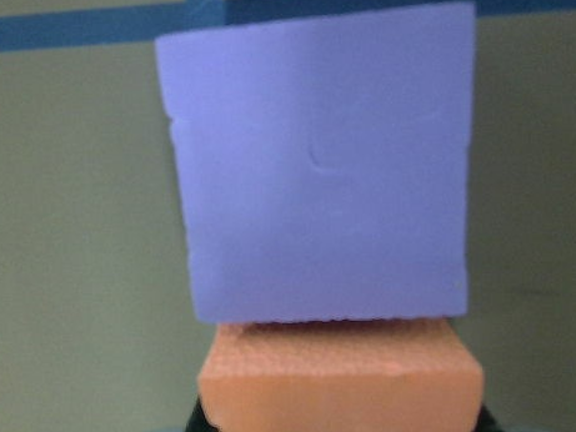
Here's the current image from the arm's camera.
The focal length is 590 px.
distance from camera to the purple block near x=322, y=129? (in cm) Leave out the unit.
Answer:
11.2
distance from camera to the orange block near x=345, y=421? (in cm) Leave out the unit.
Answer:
12.6
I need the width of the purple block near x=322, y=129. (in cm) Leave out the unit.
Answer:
5.6
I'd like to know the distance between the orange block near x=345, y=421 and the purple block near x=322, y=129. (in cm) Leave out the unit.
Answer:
6.2
